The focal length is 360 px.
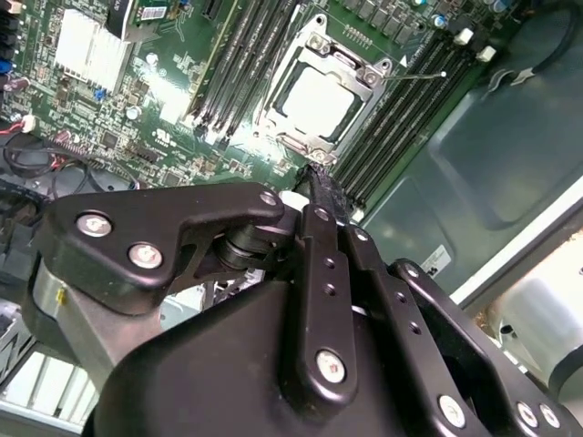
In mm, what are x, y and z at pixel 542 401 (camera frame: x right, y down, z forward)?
(62, 46, 87)

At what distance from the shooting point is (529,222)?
0.156 meters

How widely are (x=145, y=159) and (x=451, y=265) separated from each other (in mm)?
249

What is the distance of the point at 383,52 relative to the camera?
257 mm

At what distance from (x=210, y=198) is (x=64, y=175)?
272 millimetres

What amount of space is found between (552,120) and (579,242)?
0.723ft

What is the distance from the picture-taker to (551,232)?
15.2cm

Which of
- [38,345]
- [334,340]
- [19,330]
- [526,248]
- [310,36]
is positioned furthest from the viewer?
[38,345]

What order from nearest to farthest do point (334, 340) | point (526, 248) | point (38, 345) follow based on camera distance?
point (334, 340), point (526, 248), point (38, 345)

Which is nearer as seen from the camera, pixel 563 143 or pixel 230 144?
pixel 563 143

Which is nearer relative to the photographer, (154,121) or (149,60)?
(149,60)

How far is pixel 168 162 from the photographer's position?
30.7 centimetres

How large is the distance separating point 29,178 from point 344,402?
0.338 m

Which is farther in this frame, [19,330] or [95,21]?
[19,330]

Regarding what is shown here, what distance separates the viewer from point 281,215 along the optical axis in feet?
0.383

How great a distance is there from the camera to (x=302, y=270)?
9.0cm

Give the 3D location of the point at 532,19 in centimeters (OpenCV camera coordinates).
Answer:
(16.1, -13.1, 23.7)

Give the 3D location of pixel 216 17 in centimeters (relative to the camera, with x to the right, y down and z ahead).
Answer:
(-5.2, -13.8, 25.0)

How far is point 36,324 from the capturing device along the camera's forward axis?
0.082 meters

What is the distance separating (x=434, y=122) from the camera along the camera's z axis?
0.280 meters

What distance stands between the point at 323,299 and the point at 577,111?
175 millimetres

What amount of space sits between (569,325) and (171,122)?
378 millimetres

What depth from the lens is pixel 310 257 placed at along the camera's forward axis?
0.312 feet
